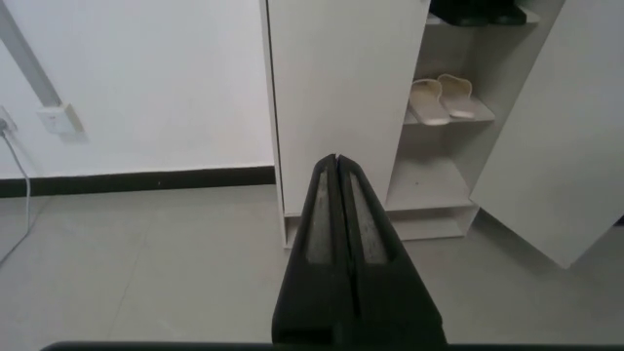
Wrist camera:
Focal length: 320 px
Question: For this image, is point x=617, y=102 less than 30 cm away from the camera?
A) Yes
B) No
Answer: B)

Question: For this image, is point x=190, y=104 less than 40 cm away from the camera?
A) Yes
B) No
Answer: B)

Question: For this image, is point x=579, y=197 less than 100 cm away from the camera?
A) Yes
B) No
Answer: A)

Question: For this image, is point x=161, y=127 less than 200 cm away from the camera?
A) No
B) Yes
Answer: B)

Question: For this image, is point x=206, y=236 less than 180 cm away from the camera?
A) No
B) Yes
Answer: B)

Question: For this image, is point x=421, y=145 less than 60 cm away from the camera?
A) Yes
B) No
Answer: B)

